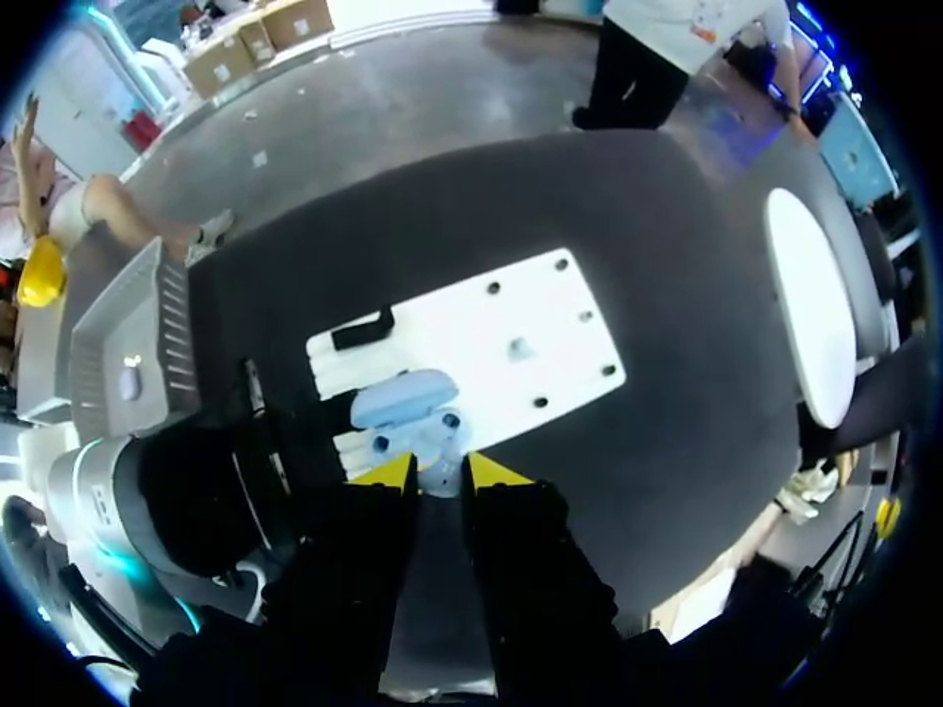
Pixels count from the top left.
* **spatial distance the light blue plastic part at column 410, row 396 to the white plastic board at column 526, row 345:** 7.3 inches
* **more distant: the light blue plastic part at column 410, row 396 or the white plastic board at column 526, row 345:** the white plastic board
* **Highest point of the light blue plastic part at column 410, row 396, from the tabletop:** 6.6 inches
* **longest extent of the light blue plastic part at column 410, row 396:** 1.8 inches
